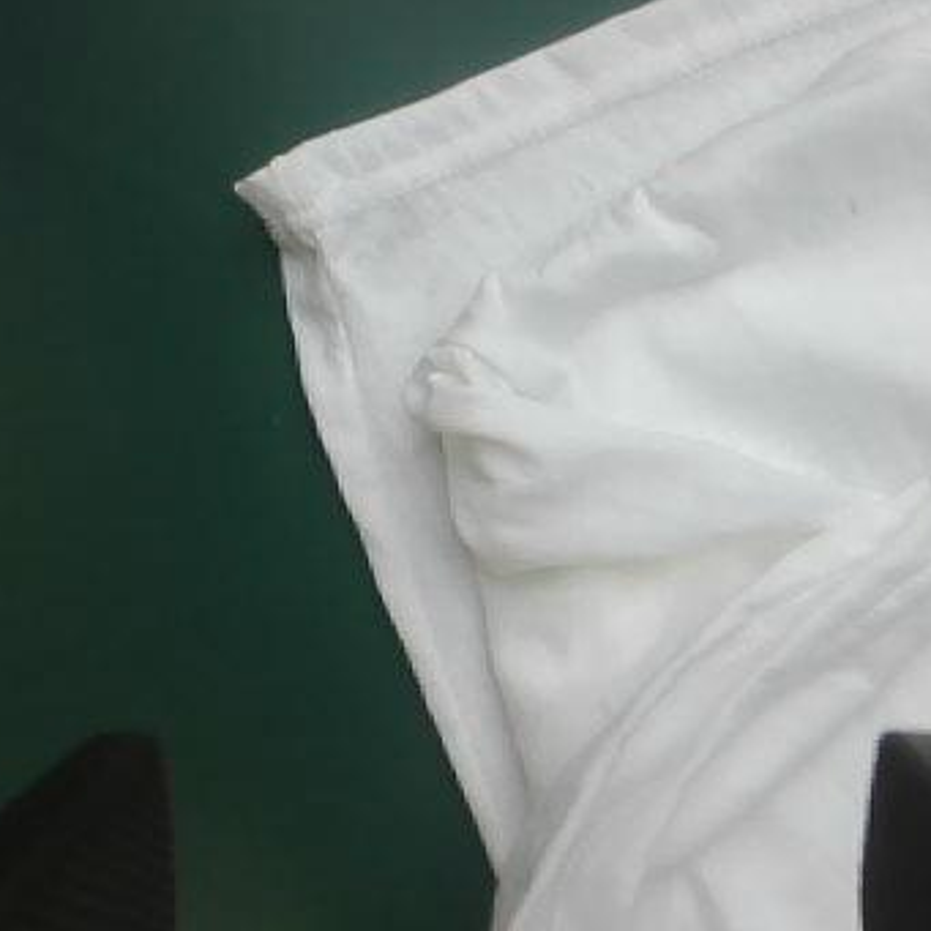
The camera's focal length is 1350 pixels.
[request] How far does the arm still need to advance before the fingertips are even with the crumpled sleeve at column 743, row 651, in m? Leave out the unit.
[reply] 0.160
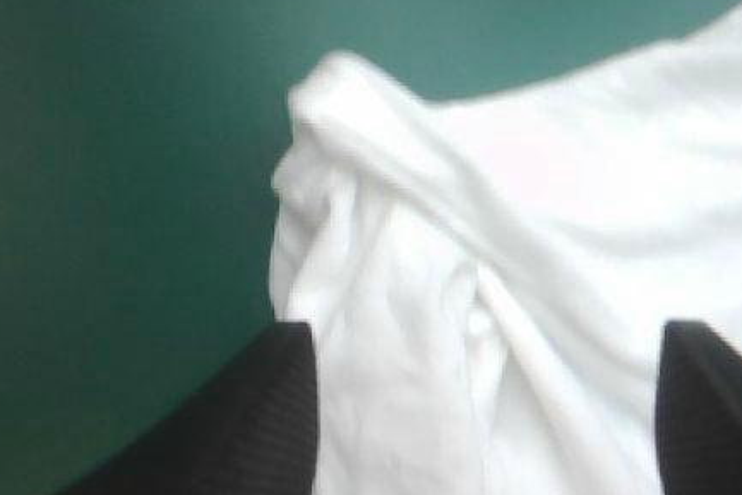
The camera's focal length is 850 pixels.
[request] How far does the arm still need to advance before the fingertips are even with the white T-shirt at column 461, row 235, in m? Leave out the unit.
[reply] 0.145
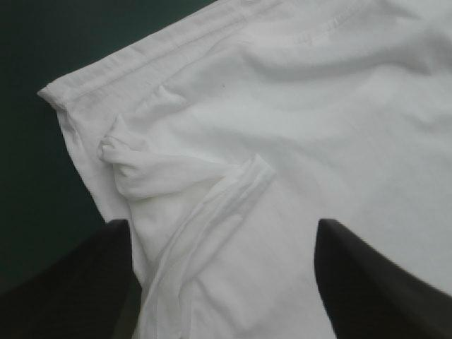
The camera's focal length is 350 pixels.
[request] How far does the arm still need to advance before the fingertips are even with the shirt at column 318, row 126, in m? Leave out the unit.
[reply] 0.184
